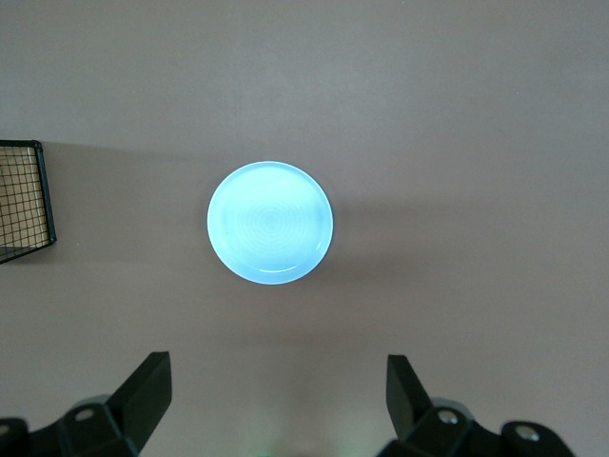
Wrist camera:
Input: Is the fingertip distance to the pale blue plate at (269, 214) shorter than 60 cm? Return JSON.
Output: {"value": true}
